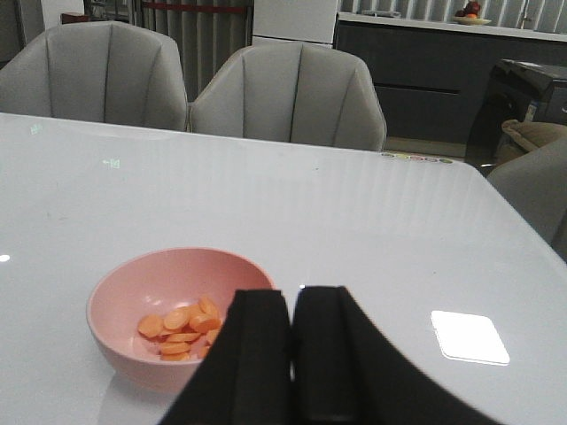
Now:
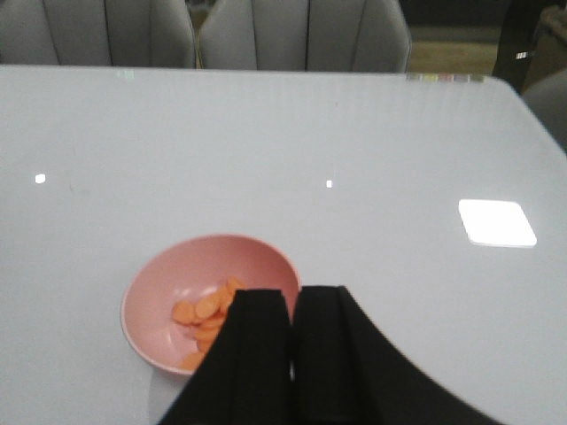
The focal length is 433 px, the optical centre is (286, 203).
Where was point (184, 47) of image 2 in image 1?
[177, 116]
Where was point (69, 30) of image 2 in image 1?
[68, 93]
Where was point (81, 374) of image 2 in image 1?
[30, 379]
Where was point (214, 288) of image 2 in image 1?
[186, 302]
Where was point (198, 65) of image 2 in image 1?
[188, 131]
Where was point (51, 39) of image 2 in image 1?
[49, 99]
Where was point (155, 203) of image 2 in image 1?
[132, 231]
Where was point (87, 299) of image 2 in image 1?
[47, 309]
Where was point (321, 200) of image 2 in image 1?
[299, 241]
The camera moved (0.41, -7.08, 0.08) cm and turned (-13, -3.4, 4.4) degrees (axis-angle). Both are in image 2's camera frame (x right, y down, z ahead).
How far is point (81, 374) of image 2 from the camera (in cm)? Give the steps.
In image 1: (30, 379)
Lens distortion: small
Corrected for the turn = (30, 379) rotated by (13, 3.4, -4.4) degrees = (88, 285)
Disparity in y = 285 − 374 = -89 px
Pixels from centre = 285 − 203 = 82 px
Depth = (focal length × move down − pixels from centre × move ahead) ÷ disparity = (433 × (-7.08) − 82 × 0.08) ÷ (-89) = (-3065.64 − 6.56) ÷ (-89) = -3072.2 ÷ (-89) = 34.5 cm
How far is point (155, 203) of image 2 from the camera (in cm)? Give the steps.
In image 1: (132, 231)
Lens distortion: small
Corrected for the turn = (132, 231) rotated by (13, 3.4, -4.4) degrees = (158, 143)
Disparity in y = 143 − 203 = -60 px
Pixels from centre = 143 − 203 = -60 px
Depth = (focal length × move down − pixels from centre × move ahead) ÷ disparity = (433 × (-7.08) − (-60) × 0.08) ÷ (-60) = (-3065.64 − (-4.8)) ÷ (-60) = -3060.84 ÷ (-60) = 51.0 cm
